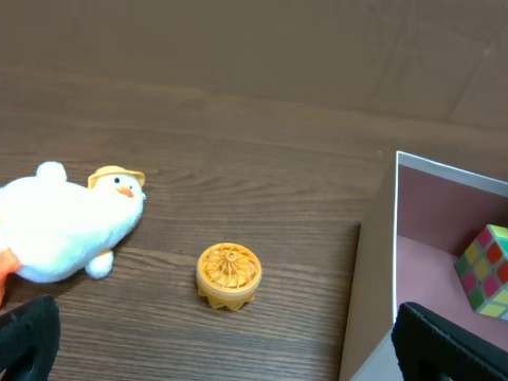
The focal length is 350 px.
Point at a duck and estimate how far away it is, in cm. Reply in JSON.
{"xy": [50, 227], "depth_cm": 23.5}
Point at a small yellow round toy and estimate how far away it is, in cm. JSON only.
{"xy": [229, 264], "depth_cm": 27.6}
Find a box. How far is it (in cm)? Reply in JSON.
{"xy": [435, 204], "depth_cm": 32.1}
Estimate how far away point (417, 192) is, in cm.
32.0
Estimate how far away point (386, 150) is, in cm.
50.5
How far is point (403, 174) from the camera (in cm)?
31.4
